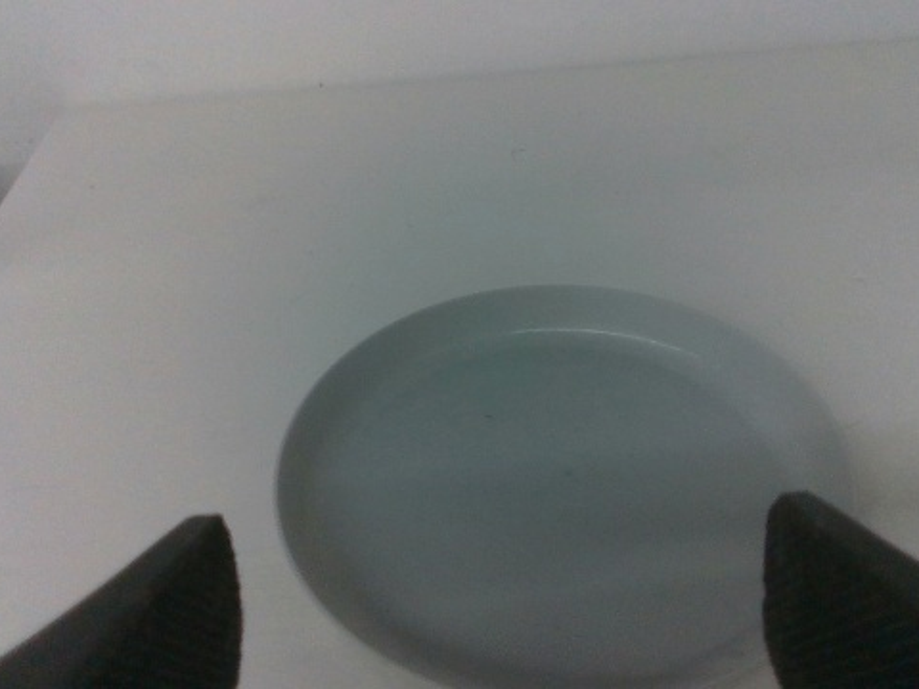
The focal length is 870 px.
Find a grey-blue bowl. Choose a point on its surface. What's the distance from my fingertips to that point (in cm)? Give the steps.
Where the fingertips would meet: pixel (508, 570), depth ≈ 11.9 cm
Grey-blue bowl: pixel (538, 460), depth ≈ 31.3 cm
Ahead = object depth - fingertip depth = 31.3 - 11.9 = 19.4 cm
Right of the fingertips ≈ 1.7 cm
Down from the fingertips ≈ 1.1 cm
Total distance = √(ahead² + right² + down²) = √(19.4² + 1.7² + 1.1²) = 19.5 cm
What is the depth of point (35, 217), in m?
0.477
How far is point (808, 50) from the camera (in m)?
0.619
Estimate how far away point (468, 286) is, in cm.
40.7
